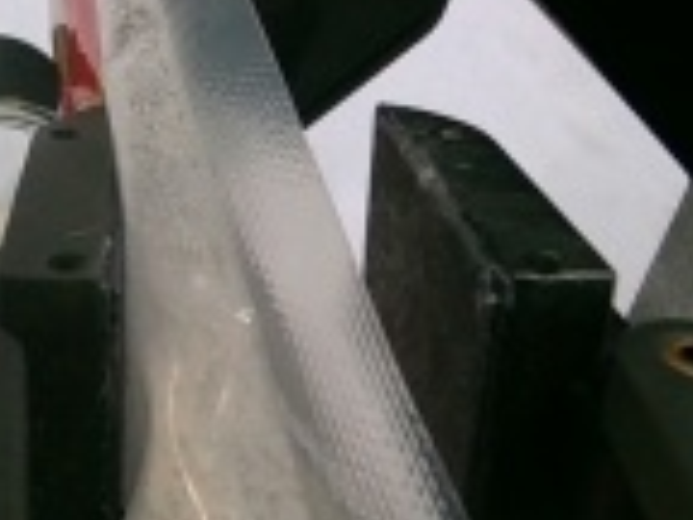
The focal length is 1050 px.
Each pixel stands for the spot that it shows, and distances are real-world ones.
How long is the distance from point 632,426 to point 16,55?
0.615ft

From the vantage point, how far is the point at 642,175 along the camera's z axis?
493mm

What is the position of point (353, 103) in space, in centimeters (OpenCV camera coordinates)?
(0.2, -6.0, 40.4)

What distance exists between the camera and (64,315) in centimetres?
7.7

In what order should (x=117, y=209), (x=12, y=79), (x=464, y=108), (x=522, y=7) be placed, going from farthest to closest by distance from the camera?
(x=522, y=7) → (x=464, y=108) → (x=12, y=79) → (x=117, y=209)

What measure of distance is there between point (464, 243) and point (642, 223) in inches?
16.22

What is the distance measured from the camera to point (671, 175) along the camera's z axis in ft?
1.66

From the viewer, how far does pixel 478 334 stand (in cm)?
8.4

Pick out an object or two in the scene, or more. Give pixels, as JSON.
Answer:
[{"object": "bag", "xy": [214, 325]}]

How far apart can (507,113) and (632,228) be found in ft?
0.25

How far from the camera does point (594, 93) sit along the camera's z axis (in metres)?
0.49

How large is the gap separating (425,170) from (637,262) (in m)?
0.39

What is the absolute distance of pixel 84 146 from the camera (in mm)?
98

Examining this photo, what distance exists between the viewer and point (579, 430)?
0.283ft

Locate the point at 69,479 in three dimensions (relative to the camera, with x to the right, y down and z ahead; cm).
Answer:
(-2.1, 1.7, 8.0)

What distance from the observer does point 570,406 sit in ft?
0.28

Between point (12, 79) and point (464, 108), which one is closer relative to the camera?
point (12, 79)
